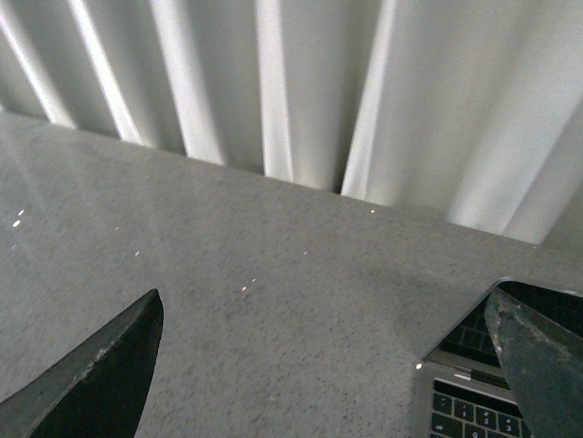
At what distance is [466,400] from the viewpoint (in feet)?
1.166

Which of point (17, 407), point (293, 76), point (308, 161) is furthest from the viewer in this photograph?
point (308, 161)

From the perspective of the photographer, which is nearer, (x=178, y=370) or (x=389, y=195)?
(x=178, y=370)

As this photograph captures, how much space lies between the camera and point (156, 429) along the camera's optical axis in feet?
1.104

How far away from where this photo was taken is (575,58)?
354 millimetres

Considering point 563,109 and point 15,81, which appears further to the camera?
point 15,81

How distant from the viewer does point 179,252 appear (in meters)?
0.498

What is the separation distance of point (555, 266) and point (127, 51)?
65.9 cm

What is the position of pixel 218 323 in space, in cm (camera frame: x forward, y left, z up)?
(41.9, 7.9, -11.4)

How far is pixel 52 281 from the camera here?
18.12 inches

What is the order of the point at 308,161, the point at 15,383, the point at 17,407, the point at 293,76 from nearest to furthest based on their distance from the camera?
the point at 17,407, the point at 15,383, the point at 293,76, the point at 308,161

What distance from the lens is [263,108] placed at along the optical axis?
522mm

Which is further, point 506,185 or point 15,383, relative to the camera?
point 506,185

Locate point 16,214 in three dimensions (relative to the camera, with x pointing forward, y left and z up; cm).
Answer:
(55.1, 40.0, 0.7)

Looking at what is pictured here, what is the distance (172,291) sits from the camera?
1.475ft

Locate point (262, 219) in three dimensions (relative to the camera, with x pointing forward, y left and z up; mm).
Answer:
(547, 41, -2)

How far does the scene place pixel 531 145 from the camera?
1.391ft

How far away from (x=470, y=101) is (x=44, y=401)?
49.9cm

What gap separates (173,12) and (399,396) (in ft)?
1.641

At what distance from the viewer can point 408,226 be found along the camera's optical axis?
0.542 m

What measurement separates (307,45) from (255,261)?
0.263 meters

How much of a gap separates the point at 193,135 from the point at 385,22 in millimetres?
345

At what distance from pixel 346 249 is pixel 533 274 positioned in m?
0.230
